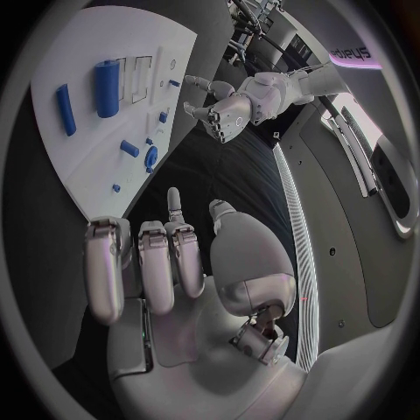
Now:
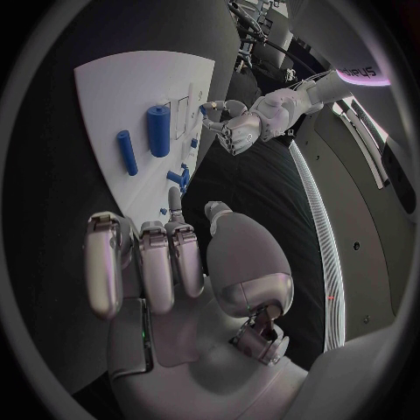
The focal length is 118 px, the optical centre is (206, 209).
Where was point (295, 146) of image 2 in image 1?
[279, 149]
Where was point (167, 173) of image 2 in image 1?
[121, 143]
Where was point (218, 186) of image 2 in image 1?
[195, 176]
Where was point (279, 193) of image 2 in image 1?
[258, 191]
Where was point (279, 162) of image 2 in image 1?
[261, 161]
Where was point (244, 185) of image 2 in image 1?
[223, 178]
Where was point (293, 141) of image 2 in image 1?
[278, 144]
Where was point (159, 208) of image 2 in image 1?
[112, 184]
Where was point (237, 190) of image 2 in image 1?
[215, 182]
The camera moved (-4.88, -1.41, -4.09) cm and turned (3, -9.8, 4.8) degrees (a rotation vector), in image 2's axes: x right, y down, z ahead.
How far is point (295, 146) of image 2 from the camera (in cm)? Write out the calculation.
Same point in image 1: (279, 149)
Lens distortion: too large to triangulate
Depth ≈ 230.7 cm
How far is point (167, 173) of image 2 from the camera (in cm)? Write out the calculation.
Same point in image 1: (121, 143)
Lens distortion: too large to triangulate
Depth ≈ 24.9 cm
